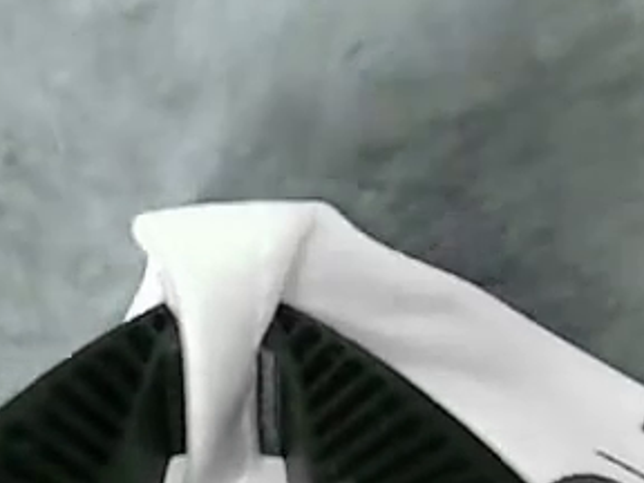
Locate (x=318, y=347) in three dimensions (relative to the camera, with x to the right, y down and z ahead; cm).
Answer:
(0.0, 1.2, 11.4)

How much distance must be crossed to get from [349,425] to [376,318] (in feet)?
0.104

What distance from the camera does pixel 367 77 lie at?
0.115m

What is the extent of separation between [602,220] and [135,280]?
58 mm

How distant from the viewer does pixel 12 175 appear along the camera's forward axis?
0.120 meters

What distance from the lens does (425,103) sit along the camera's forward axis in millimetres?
117

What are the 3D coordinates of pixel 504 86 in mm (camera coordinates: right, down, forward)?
(21, -18, 116)

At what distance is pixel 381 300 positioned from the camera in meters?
0.131

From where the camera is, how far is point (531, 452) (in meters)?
0.143

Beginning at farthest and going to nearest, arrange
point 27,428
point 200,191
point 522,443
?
1. point 522,443
2. point 200,191
3. point 27,428

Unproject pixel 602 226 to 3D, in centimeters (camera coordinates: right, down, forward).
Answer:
(3.4, -0.2, 12.7)

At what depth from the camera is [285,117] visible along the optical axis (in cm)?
11.7

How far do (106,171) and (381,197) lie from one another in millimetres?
33

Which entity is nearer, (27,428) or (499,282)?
(27,428)

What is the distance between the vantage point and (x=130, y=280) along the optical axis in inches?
5.04

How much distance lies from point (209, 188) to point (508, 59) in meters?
0.038

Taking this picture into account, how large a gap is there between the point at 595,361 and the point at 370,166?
4.1 centimetres

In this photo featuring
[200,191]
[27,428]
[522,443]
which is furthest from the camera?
[522,443]

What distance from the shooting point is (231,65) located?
0.113m

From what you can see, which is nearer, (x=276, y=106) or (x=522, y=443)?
(x=276, y=106)

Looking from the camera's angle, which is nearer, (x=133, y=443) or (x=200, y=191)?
(x=133, y=443)

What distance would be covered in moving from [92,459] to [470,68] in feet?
0.191

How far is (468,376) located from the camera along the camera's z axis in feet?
0.452
